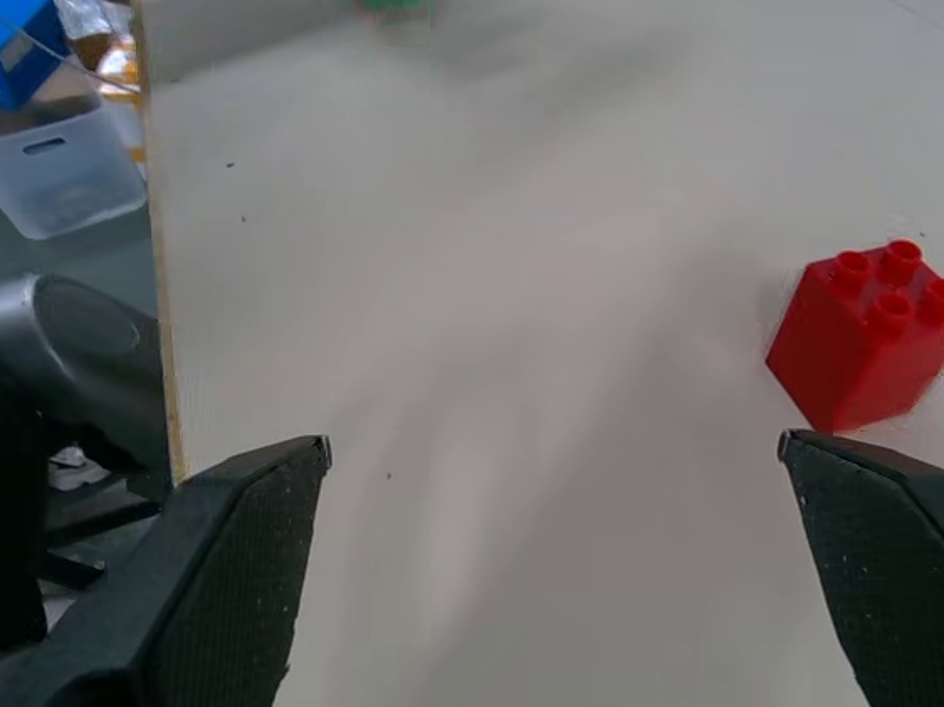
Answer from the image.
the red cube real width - 4.8 centimetres.
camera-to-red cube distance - 15.8 centimetres.
